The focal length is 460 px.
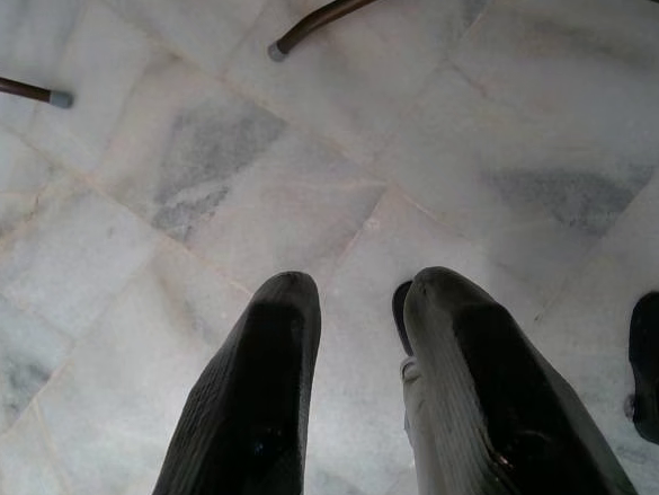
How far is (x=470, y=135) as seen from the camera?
2.123ft

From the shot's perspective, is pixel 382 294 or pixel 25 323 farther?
pixel 25 323

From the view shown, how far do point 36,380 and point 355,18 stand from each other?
0.76 meters

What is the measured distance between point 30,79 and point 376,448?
0.82m

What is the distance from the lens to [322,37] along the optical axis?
2.262ft

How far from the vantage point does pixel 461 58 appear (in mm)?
655

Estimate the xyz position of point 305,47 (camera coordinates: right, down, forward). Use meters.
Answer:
(-0.036, -0.299, 0.693)

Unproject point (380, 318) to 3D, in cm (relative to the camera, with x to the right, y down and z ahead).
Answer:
(7.2, 10.2, 65.3)

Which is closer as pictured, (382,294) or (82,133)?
(382,294)

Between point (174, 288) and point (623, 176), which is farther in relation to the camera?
point (174, 288)

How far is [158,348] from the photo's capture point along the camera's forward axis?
2.332 ft

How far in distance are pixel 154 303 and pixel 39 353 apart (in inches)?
8.66

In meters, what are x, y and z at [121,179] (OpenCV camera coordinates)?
(-0.333, -0.108, 0.734)

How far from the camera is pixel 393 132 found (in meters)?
0.66

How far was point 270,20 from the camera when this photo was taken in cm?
70.5

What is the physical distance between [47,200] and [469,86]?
0.69 m

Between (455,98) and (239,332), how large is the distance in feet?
2.13

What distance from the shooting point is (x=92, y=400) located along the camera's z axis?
0.72 meters

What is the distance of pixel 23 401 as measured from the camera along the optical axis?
0.74 meters

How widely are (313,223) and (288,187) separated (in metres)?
0.07

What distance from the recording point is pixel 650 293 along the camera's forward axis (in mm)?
600
